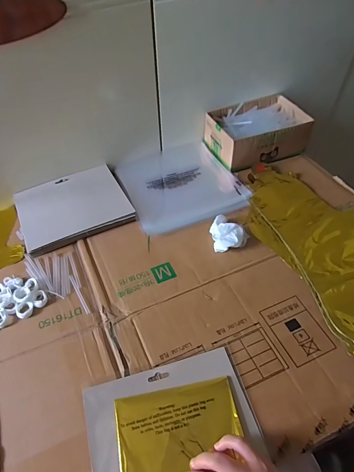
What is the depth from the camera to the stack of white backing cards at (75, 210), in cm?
57.9
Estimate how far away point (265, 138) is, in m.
0.631
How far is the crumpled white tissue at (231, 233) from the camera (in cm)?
52.0
